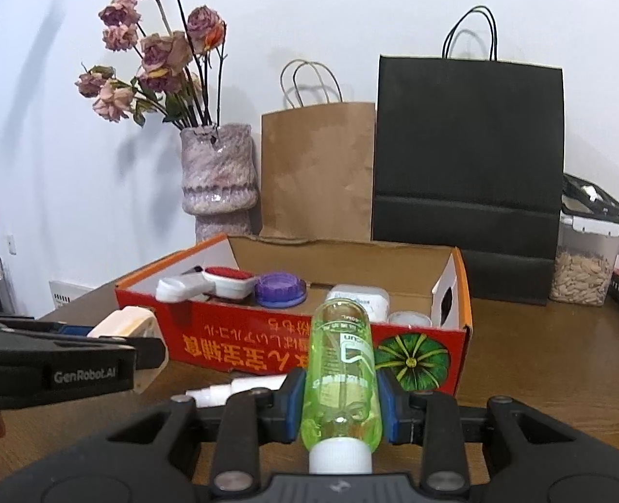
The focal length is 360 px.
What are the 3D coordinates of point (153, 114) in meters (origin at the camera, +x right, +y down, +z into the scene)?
(-0.353, -0.313, 0.717)

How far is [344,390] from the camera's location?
0.114m

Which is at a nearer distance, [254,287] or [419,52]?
[254,287]

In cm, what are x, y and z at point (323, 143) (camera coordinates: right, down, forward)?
(1.8, -16.3, 53.2)

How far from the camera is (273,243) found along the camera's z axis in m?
0.501

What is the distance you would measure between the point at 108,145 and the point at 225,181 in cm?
47.9

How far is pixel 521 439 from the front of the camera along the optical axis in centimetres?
6.0

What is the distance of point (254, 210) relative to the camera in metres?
0.650

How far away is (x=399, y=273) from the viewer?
17.80 inches

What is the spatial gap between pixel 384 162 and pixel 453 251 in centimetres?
14.6

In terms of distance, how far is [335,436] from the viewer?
0.324 ft

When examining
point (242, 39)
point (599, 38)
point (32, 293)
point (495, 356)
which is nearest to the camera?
point (495, 356)

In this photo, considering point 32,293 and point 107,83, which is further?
point 32,293

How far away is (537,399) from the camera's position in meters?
0.233

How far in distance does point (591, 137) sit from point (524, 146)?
184 millimetres

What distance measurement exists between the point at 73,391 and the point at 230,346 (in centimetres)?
19.1

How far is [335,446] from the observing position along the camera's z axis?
0.095 meters

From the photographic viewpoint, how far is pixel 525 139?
0.378 metres

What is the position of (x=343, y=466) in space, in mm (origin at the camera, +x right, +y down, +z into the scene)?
(9, 60, 89)

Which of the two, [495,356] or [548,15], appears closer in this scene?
[495,356]

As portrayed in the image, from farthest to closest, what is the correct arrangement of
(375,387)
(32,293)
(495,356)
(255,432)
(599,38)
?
(32,293) > (599,38) > (495,356) > (375,387) > (255,432)

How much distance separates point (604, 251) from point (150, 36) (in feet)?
2.330

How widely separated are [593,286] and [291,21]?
648 millimetres
